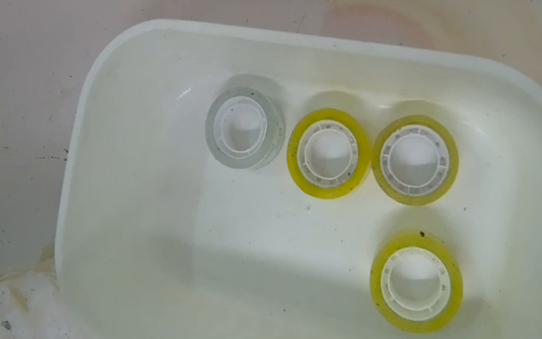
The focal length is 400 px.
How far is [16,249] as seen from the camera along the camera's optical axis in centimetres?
33.3

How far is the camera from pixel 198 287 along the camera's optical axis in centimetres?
27.8

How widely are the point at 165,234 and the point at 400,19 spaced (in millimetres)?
204

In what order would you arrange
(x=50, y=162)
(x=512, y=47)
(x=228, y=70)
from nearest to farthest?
1. (x=512, y=47)
2. (x=228, y=70)
3. (x=50, y=162)

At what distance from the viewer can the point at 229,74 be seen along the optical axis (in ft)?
0.878

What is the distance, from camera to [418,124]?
0.726 ft

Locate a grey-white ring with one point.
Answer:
(246, 129)

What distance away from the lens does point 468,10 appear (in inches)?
8.71

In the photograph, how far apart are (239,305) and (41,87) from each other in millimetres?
223

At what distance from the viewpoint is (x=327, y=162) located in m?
0.247

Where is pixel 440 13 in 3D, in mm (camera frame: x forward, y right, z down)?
(227, 102, -87)

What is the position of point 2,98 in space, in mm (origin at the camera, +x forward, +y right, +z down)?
(342, -216, -54)

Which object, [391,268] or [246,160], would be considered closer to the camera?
[391,268]

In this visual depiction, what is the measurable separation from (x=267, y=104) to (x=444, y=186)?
117mm

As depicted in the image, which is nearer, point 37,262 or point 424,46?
point 424,46

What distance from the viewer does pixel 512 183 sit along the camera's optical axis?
0.691ft

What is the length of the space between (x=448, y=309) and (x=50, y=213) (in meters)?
0.289

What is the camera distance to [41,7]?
0.331 metres
